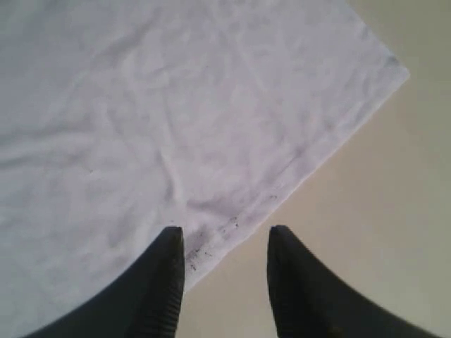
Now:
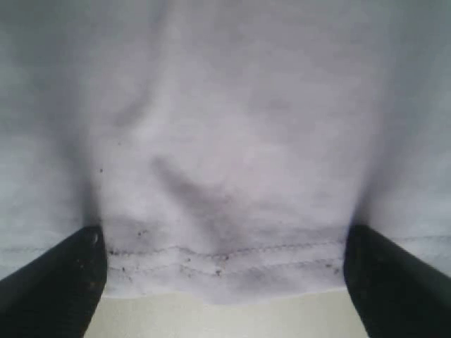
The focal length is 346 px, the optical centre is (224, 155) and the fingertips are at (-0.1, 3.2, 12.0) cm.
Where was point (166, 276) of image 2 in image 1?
[220, 244]
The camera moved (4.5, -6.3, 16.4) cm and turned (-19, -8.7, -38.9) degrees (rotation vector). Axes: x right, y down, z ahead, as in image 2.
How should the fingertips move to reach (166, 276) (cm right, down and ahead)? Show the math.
In image 1: (220, 244)
Lens distortion: small
Corrected for the turn = (220, 244) rotated by (19, 8.7, 38.9) degrees = (252, 131)
Shift in y = 131 - 276 = -145 px
Pixels from centre = 131 - 155 = -24 px
Depth = (focal length * move down - pixels from centre * move ahead) / shift = (346 * (-6.3) - (-24) * 16.4) / (-145) = (-2179.8 - (-393.6)) / (-145) = -1786.2 / (-145) = 12.3 cm
Right of the camera = (x - centre x) * depth / focal length = (166 - 224) * 12.3 / 346 = -2.1 cm
Down from the camera = (y - centre y) * depth / focal length = (276 - 155) * 12.3 / 346 = 4.3 cm
Offset = (right, down, depth) - fingertips = (-2.1, 4.3, 12.3) - (-0.1, 3.2, 12.0) = (-2.0, 1.1, 0.3) cm
If I closed now, would that point be between the fingertips? maybe
